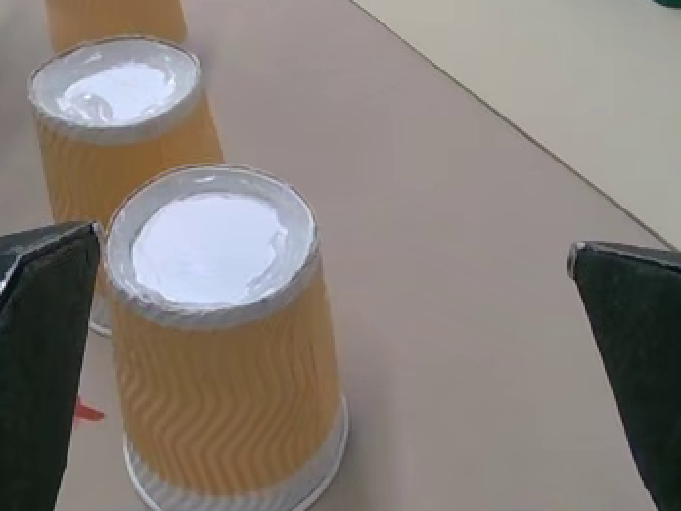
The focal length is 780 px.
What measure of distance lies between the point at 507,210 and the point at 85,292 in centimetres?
24.9

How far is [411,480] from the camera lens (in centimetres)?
23.5

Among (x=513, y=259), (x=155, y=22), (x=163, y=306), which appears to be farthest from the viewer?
(x=155, y=22)

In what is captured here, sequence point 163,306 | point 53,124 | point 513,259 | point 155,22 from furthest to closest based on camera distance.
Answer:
point 155,22
point 513,259
point 53,124
point 163,306

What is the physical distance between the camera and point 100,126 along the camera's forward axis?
0.215m

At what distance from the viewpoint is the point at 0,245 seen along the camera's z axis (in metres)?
0.078

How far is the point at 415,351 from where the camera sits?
0.267 meters

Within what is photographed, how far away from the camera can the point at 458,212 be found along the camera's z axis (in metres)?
0.319

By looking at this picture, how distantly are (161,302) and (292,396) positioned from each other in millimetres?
43

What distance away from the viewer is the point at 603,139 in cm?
35.4

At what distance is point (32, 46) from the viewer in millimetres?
406

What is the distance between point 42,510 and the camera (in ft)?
0.247

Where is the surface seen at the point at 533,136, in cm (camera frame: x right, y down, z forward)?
(8.7, -5.5, 35.6)

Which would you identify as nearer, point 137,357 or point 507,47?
point 137,357

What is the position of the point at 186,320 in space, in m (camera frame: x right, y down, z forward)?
(-0.033, 0.014, 0.168)

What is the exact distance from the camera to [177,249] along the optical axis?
0.181 metres

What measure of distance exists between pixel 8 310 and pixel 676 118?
35.8 cm

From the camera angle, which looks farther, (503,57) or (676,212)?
(503,57)

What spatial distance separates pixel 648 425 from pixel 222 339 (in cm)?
10.1

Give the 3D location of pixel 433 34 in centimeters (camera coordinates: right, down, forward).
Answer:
(5.1, -12.1, 42.2)

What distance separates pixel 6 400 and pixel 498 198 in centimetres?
27.8

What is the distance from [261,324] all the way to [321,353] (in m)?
0.030

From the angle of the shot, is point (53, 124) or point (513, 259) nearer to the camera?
point (53, 124)
